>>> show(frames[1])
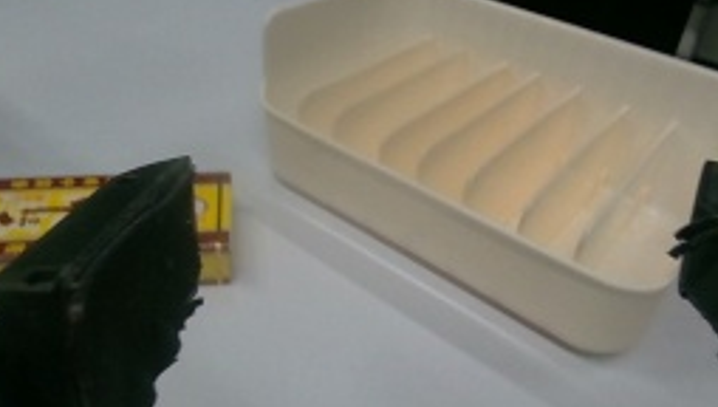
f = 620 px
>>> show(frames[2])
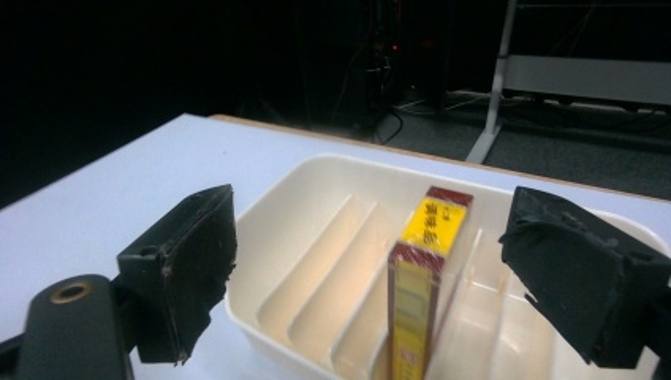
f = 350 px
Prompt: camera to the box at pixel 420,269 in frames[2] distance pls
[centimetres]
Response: 14.4

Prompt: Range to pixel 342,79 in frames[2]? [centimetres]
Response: 158.2

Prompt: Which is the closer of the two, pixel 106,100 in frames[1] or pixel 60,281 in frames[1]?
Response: pixel 60,281 in frames[1]

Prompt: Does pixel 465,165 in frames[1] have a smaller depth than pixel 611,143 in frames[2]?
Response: Yes

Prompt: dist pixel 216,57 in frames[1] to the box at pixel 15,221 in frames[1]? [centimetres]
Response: 24.6

